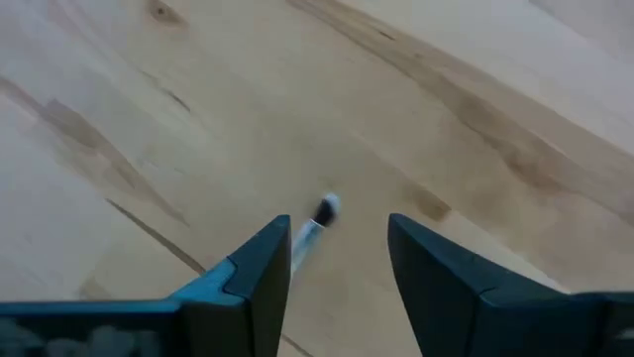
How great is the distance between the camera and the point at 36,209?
14.7 cm

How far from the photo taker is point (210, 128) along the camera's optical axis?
0.462 ft

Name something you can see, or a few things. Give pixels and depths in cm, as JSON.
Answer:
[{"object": "brush", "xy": [316, 223], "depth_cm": 13.6}]

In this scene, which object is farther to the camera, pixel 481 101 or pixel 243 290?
pixel 481 101

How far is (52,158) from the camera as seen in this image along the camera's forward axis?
14.6 cm

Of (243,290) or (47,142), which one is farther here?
(47,142)

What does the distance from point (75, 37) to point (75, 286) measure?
11.3 centimetres

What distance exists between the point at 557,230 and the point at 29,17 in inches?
9.84

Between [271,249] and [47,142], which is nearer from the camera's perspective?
[271,249]

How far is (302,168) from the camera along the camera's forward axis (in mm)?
137

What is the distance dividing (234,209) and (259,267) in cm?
7.4

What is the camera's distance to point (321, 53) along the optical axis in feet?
0.451

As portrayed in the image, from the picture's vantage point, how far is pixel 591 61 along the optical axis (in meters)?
0.129

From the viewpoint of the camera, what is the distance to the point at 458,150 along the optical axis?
0.132m

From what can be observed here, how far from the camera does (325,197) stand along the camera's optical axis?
13.6 cm

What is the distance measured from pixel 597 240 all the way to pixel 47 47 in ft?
0.828

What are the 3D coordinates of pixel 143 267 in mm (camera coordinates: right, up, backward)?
(-76, -41, -142)

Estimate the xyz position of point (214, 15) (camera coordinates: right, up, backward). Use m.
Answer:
(-0.044, 0.071, -0.142)
